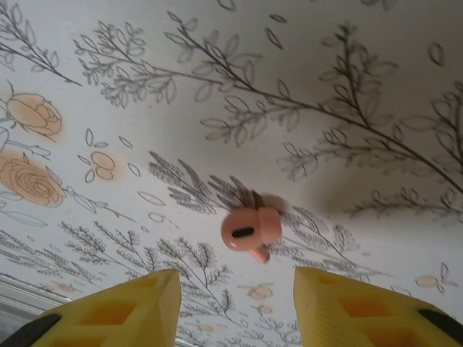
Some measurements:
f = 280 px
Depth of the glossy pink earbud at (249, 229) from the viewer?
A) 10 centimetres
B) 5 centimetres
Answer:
A
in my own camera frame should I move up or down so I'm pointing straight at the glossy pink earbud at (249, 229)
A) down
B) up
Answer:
B
